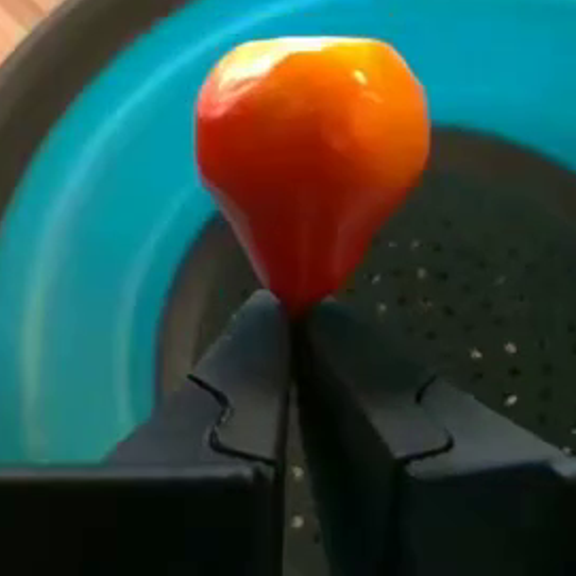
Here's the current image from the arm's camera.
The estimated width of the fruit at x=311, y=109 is 3.1 cm.
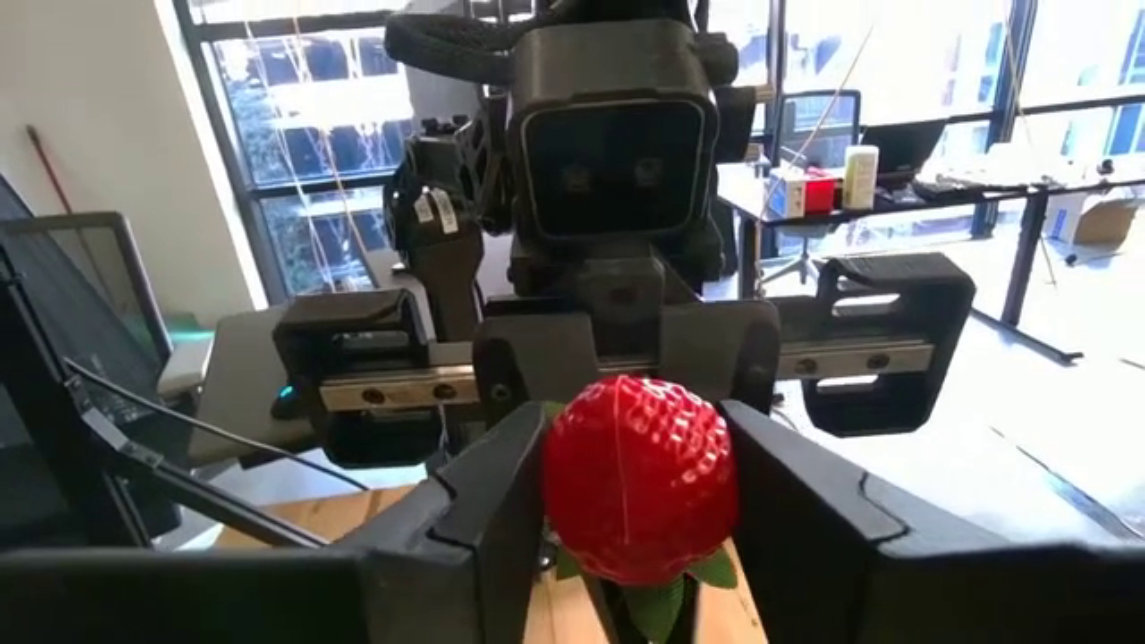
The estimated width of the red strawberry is 2.9 cm.
